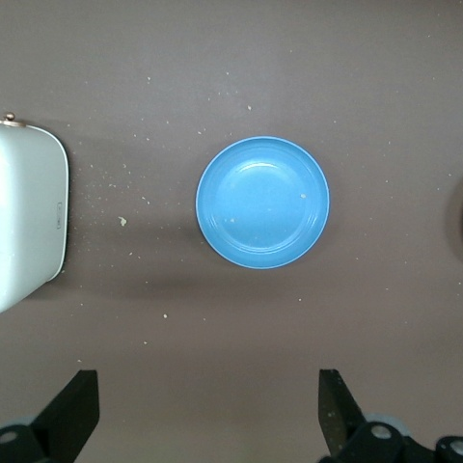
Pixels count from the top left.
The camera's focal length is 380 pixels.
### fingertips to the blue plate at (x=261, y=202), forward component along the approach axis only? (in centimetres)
41.6cm

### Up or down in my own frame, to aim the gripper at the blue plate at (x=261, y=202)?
Up

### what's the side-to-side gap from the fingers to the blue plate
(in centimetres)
5.2cm to the right

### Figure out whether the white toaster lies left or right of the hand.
Left

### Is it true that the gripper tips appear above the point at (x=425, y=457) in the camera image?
Yes

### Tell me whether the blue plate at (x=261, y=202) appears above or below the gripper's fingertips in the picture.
Above

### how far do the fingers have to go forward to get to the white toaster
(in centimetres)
26.8cm

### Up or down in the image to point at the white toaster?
Up

